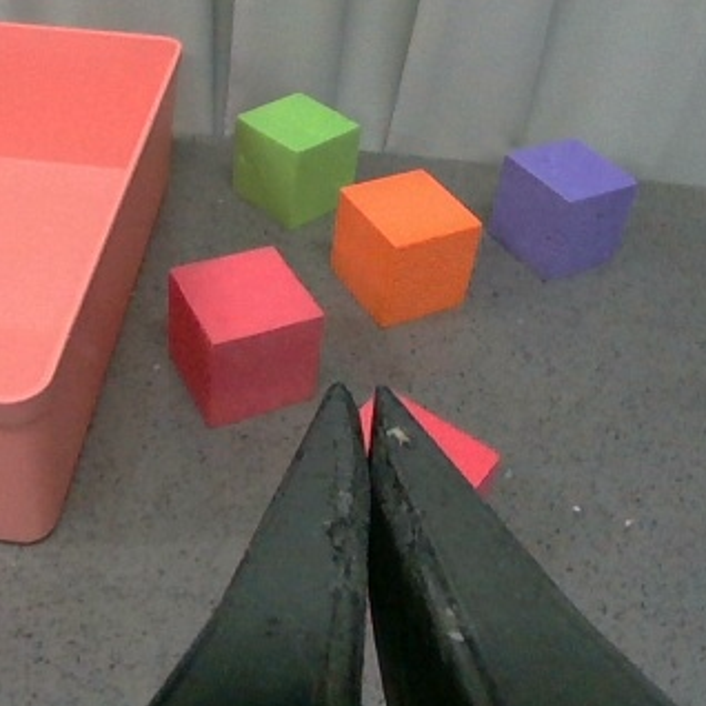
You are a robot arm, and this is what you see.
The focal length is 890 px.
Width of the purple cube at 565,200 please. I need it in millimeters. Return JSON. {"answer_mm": 81}
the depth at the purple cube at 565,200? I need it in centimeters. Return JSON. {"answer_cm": 52.8}
